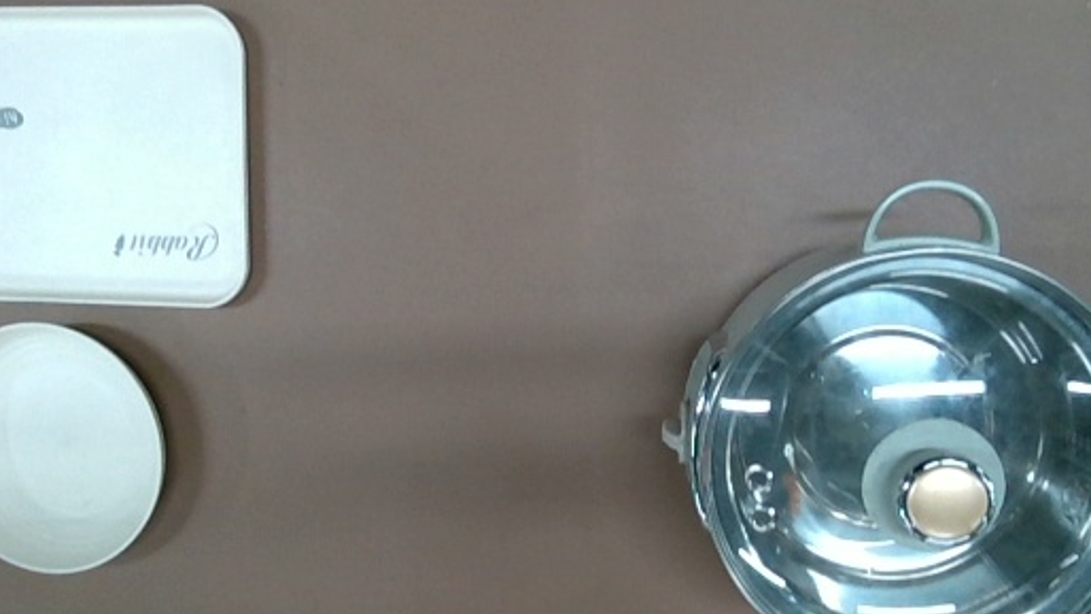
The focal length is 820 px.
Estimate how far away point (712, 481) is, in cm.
46.8
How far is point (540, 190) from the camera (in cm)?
58.7
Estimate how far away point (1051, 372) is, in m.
0.453
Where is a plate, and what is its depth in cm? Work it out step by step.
Position in the image: (47, 442)
Edges: (47, 323), (47, 572)
Span in pixels = 572 - 323 = 249 px
Actual span ≈ 19.9 cm
Depth = focal length * actual span / span in pixels = 820 * 19.9 / 249 = 65.5 cm
